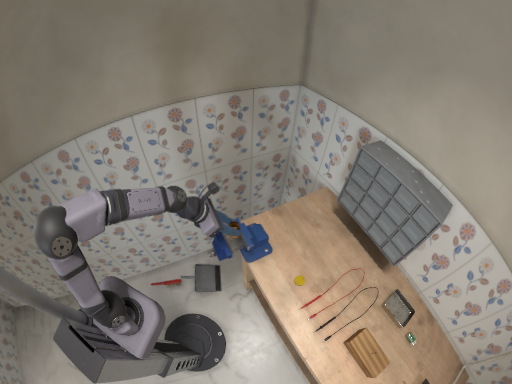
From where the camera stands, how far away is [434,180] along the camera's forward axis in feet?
1.733

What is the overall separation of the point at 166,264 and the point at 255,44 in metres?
1.786

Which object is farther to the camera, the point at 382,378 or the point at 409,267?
the point at 409,267

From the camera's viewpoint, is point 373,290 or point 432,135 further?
point 373,290

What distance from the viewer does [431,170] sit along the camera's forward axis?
0.536 m

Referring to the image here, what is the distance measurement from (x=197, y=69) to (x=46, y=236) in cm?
81.9

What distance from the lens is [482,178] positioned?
345 mm

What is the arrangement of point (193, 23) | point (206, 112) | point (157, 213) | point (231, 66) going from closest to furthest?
point (157, 213) → point (193, 23) → point (231, 66) → point (206, 112)

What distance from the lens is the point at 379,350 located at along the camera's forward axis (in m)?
0.474

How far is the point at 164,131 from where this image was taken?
85.5 cm

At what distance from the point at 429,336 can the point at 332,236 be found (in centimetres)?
74.4

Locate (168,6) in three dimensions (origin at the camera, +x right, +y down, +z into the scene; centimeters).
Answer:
(-33.3, -70.7, 47.8)

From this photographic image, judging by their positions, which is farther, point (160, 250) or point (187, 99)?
point (160, 250)

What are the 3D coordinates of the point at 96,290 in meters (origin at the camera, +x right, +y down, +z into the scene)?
(-0.339, 0.209, 0.294)

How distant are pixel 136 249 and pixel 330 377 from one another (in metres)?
1.457

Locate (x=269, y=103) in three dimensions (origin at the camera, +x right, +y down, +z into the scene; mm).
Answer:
(74, -485, 1026)

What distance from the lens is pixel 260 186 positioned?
148.9 centimetres

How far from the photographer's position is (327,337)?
57.6cm

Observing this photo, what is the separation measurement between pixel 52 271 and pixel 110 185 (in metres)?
1.142

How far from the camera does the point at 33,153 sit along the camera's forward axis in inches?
20.07

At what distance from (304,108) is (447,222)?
94.4 cm

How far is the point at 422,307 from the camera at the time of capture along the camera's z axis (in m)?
0.606

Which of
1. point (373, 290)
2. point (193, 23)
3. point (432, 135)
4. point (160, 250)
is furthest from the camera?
point (160, 250)
